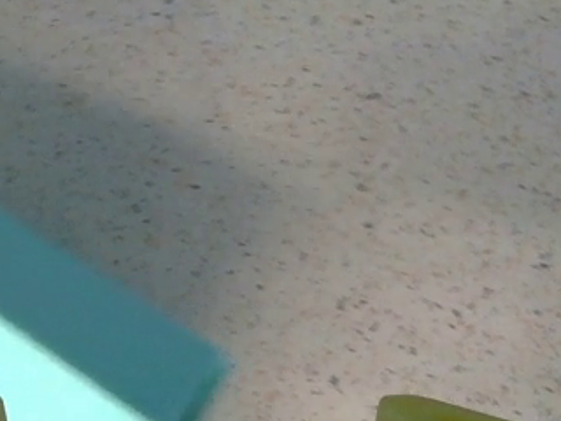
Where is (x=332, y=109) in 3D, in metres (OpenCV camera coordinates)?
(0.023, -0.047, 0.322)

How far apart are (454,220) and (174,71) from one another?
14.4 cm

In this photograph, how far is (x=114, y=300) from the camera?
0.609 feet

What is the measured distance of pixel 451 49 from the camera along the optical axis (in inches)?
13.13

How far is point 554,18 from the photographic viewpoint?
341mm

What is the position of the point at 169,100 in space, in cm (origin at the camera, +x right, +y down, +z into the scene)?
(-5.2, -5.1, 31.7)

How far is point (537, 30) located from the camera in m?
0.339

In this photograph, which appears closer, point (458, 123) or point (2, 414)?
point (2, 414)

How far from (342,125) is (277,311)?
9.0cm

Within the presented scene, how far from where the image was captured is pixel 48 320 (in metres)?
0.172

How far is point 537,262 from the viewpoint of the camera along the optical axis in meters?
0.311

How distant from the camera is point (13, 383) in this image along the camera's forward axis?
0.760 feet

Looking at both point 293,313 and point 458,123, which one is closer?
point 293,313

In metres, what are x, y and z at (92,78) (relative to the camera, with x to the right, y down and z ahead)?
(-0.090, -0.063, 0.317)

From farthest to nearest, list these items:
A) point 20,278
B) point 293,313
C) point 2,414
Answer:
point 293,313 > point 20,278 > point 2,414

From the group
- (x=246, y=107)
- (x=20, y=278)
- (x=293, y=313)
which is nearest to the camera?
(x=20, y=278)

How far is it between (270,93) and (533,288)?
0.463ft

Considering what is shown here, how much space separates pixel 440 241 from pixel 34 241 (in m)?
0.183

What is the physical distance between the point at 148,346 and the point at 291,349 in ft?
0.406

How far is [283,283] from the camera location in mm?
301

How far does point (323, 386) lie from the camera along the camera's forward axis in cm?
29.2

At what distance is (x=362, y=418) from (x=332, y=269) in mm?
61

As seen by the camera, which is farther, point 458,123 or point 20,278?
point 458,123
